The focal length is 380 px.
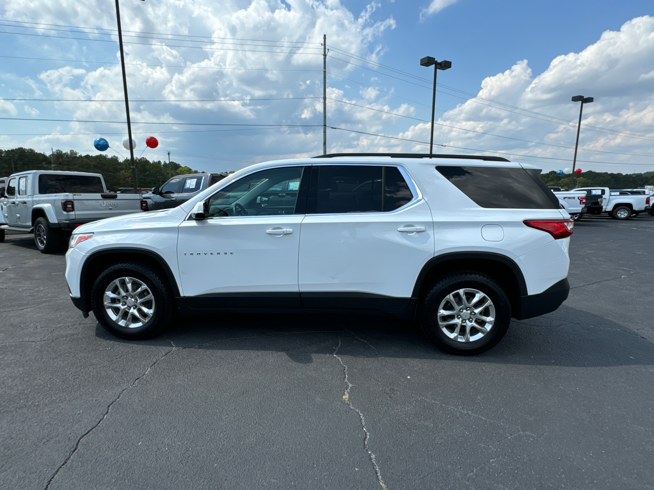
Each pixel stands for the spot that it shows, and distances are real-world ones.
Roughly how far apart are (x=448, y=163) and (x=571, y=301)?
10.9 ft

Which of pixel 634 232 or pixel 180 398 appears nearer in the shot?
pixel 180 398

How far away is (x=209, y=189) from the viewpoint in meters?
3.69

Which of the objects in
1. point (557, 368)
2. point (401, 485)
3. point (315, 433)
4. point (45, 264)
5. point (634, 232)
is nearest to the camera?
point (401, 485)

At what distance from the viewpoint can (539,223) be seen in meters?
3.34

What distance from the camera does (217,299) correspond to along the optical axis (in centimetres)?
363

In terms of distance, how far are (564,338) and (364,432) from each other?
276 cm

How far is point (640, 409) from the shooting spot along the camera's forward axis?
2.68 metres

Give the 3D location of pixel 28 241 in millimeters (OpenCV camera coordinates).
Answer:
(-9273, -95, 11680)

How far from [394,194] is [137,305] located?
9.11ft

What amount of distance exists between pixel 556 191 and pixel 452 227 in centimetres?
2174

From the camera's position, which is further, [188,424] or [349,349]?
[349,349]

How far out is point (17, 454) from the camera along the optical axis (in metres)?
2.22

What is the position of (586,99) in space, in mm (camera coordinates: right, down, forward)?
(23236, -12998, 33594)

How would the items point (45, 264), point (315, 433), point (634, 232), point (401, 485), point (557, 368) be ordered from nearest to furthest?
point (401, 485), point (315, 433), point (557, 368), point (45, 264), point (634, 232)

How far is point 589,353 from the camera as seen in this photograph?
3621mm

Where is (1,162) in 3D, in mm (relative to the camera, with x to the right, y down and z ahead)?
(-68973, -17449, 79562)

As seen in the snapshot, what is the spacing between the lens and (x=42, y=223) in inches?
359

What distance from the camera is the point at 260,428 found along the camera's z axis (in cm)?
246

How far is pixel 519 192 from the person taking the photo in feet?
11.4

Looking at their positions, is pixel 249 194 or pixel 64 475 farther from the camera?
pixel 249 194

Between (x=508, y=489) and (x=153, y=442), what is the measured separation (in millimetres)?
2061

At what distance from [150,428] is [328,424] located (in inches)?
45.8
